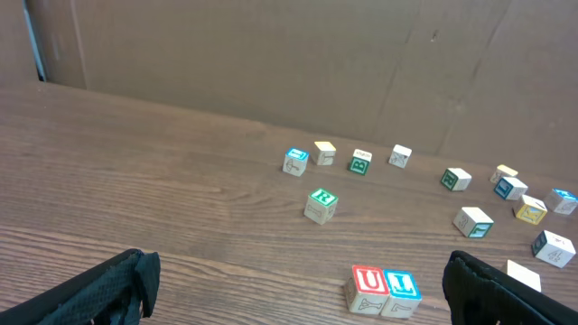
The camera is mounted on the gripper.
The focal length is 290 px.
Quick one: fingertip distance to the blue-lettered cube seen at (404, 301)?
216 mm
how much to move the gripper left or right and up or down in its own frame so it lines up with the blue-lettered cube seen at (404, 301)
103 mm to the right / 154 mm down
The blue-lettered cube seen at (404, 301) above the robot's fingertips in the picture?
no
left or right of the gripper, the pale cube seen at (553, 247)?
right
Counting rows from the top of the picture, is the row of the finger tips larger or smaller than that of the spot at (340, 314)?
smaller
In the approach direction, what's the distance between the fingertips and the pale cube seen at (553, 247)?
217 mm
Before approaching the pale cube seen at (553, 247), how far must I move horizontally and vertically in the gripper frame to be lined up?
337 mm to the right / 188 mm down
